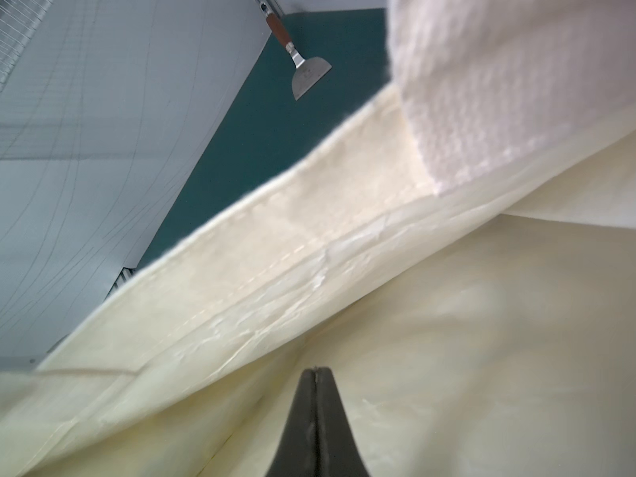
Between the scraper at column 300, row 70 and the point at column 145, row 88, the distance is 33.4 centimetres.
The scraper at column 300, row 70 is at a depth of 57.3 centimetres.
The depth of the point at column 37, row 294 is 56.8 centimetres.
